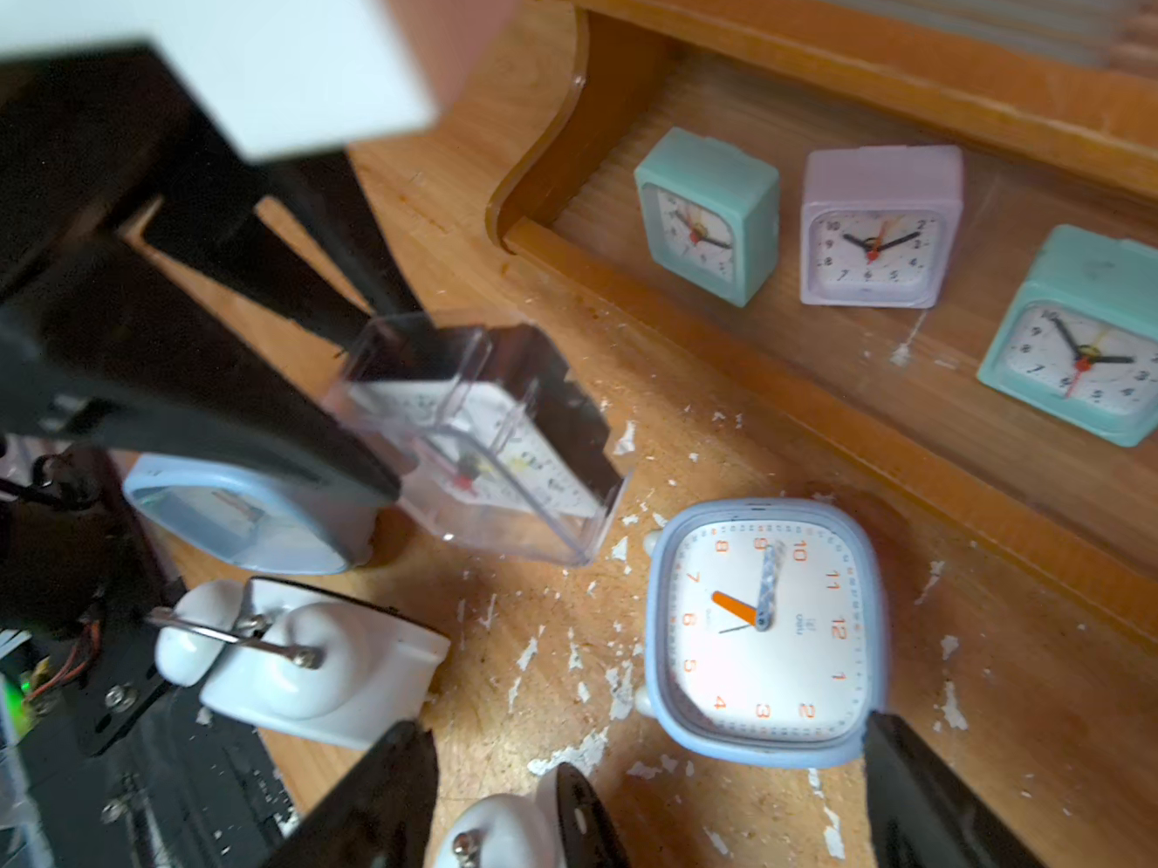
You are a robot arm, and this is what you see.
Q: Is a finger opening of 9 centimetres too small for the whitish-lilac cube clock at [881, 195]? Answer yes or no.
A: no
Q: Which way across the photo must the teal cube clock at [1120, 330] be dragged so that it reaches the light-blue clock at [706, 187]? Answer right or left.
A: left
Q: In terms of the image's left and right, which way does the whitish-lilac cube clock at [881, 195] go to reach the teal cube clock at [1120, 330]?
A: right
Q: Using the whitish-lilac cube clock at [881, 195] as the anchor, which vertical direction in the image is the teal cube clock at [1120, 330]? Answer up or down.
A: down
